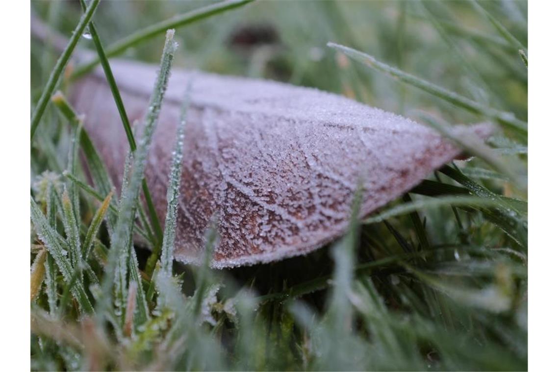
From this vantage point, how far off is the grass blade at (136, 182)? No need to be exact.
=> About 13 cm.
